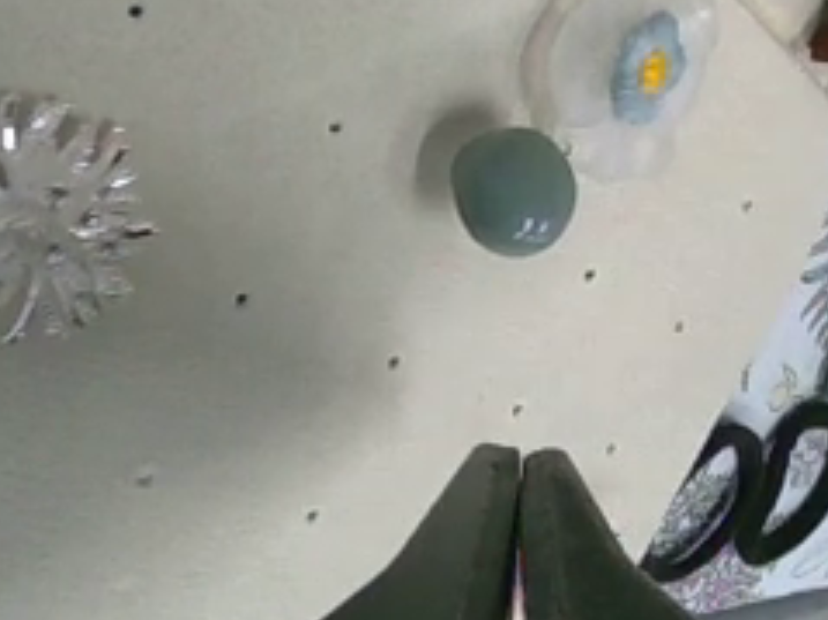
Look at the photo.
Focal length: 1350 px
I need to know which of the small green round stud at (514, 188) and the snowflake stud at (46, 181) is farther from the camera.
(A) the snowflake stud
(B) the small green round stud
B
